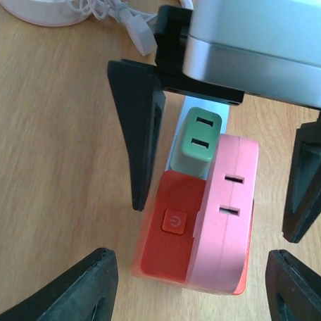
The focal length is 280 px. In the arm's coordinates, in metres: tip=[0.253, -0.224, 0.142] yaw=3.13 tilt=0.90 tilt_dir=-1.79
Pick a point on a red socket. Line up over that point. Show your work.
Red socket: at (168, 233)
Going straight down, the gripper lands at: (192, 264)
Error right in the image ≈ -0.001 m
Error up in the image ≈ 0.020 m
Image right, in the arm's axes = (cos(yaw), sin(yaw)) = (cos(3.13), sin(3.13)) = (-1.000, 0.012)
Image up, in the arm's axes = (-sin(yaw), cos(yaw)) = (-0.012, -1.000)
Move = error right × image right + error up × image up = -0.001 × (-1.000, 0.012) + 0.020 × (-0.012, -1.000) = (0.001, -0.020) m
New position = tip + move = (0.253, -0.224) + (0.001, -0.020) = (0.254, -0.244) m
Length of the move = √(0.001² + (-0.020)²) = 0.02002 m
Lined up already (within 0.02 m)? 0.02002 ≥ 0.02, so no
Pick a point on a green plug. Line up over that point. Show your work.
Green plug: at (196, 141)
Going straight down, the gripper lands at: (192, 264)
Error right in the image ≈ 0.018 m
Error up in the image ≈ 0.086 m
Image right, in the arm's axes = (cos(yaw), sin(yaw)) = (cos(3.13), sin(3.13)) = (-1.000, 0.012)
Image up, in the arm's axes = (-sin(yaw), cos(yaw)) = (-0.012, -1.000)
Move = error right × image right + error up × image up = 0.018 × (-1.000, 0.012) + 0.086 × (-0.012, -1.000) = (-0.019, -0.086) m
New position = tip + move = (0.253, -0.224) + (-0.019, -0.086) = (0.234, -0.310) m
Length of the move = √((-0.019)² + (-0.086)²) = 0.088 m
Lined up already (within 0.02 m)? 0.088 ≥ 0.02, so no
